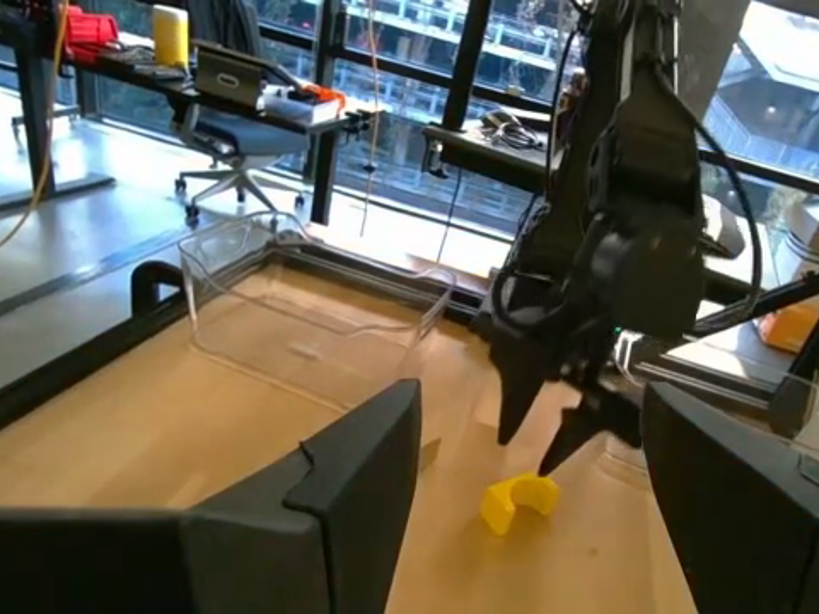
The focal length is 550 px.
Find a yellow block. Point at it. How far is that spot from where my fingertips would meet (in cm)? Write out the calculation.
Where the fingertips would meet: pixel (534, 408), depth ~ 11.0 cm
Yellow block: pixel (529, 492), depth ~ 48.5 cm
Ahead = object depth - fingertip depth = 48.5 - 11.0 = 37.5 cm
Right of the fingertips ~ 3.1 cm
Down from the fingertips ~ 13.9 cm
Straight-line distance = sqrt(ahead**2 + right**2 + down**2) = sqrt(37.5**2 + 3.1**2 + 13.9**2) = 40.1 cm
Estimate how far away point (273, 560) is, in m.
0.049
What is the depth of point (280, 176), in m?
3.508
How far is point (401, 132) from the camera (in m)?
3.463
